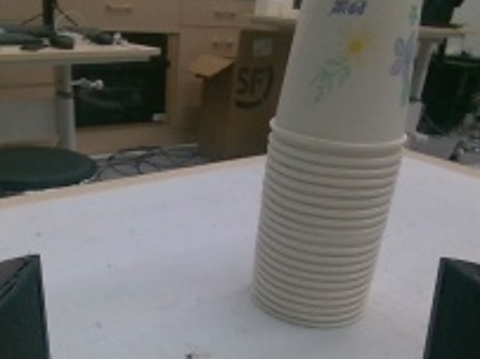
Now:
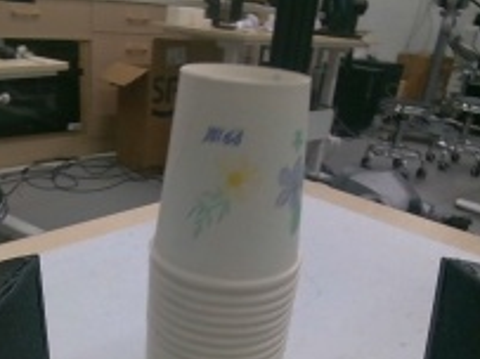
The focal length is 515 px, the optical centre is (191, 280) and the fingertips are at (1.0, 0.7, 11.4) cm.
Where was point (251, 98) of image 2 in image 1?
out of view
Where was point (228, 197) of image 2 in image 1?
[348, 63]
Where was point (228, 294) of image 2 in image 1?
[341, 155]
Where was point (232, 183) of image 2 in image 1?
[353, 50]
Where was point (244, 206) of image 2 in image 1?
[362, 72]
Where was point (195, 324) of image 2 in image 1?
[309, 187]
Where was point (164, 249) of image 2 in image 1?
[285, 119]
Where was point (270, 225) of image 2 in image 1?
[384, 92]
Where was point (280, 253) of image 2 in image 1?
[390, 121]
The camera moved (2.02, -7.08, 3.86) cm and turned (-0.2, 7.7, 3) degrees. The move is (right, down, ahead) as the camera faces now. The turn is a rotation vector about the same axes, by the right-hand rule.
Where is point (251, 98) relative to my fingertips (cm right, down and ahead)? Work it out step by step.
In image 1: out of view, so can't triangulate
Depth by eye: about 18.8 cm
Right of the camera = (x - centre x) * depth / focal length = (251 - 191) * 18.8 / 515 = 2.2 cm
Down from the camera = (y - centre y) * depth / focal length = (98 - 280) * 18.8 / 515 = -6.6 cm
Offset = (right, down, depth) - fingertips = (2.2, -6.6, 18.8) - (1.0, 0.7, 11.4) = (1.2, -7.3, 7.4) cm
Between the fingers? no
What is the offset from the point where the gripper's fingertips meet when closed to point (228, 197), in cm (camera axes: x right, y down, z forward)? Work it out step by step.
In image 1: (348, 63)
Lens distortion: small
With the camera's turn undone = (348, 63) rotated by (0.2, -7.7, -3) degrees = (264, 61)
Disparity in y = 61 - 197 = -136 px
Pixels from centre = 61 - 280 = -219 px
Depth = (focal length * move down - pixels from centre * move ahead) / disparity = (515 * (-7.08) - (-219) * 3.86) / (-136) = (-3646.2 - (-845.34)) / (-136) = -2800.86 / (-136) = 20.6 cm
Right of the camera = (x - centre x) * depth / focal length = (228 - 191) * 20.6 / 515 = 1.5 cm
Down from the camera = (y - centre y) * depth / focal length = (197 - 280) * 20.6 / 515 = -3.3 cm
Offset = (right, down, depth) - fingertips = (1.5, -3.3, 20.6) - (1.0, 0.7, 11.4) = (0.5, -4.0, 9.2) cm
Between the fingers? no
